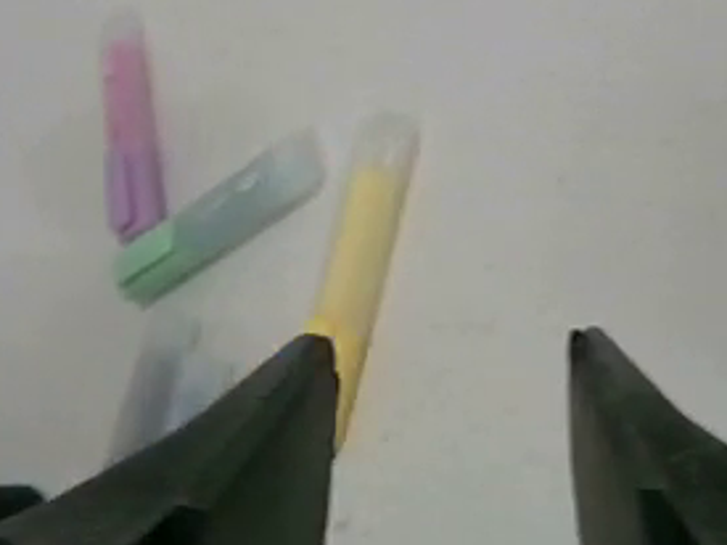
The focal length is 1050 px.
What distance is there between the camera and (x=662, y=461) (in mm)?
93

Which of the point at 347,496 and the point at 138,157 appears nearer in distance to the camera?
the point at 347,496

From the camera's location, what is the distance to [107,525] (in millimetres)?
85

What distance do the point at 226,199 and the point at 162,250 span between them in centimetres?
3.8

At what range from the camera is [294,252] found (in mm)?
404

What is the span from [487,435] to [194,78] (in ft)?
0.743

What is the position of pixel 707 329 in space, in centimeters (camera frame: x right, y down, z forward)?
(9.5, 1.6, 28.1)

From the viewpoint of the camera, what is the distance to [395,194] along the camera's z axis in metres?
0.369

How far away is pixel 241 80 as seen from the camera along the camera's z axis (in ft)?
1.459

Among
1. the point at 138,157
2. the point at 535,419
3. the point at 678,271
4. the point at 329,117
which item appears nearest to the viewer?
the point at 678,271

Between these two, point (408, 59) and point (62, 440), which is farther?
point (62, 440)

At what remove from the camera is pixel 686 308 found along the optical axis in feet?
0.939

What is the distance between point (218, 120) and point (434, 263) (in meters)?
0.144

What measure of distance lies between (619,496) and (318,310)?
0.292m

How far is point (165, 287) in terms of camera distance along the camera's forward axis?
45.1 centimetres

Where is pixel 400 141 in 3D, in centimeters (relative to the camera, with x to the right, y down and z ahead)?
(1.4, -4.7, 37.3)

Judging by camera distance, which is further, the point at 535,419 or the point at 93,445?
the point at 93,445

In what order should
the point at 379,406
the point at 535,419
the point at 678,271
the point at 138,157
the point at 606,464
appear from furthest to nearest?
the point at 138,157 > the point at 379,406 > the point at 535,419 > the point at 678,271 > the point at 606,464

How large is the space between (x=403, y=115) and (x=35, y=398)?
24.6cm

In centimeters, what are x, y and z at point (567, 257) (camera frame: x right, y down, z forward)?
(6.3, -0.5, 31.6)

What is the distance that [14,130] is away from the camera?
578 millimetres

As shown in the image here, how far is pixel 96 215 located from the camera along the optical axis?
0.505 metres
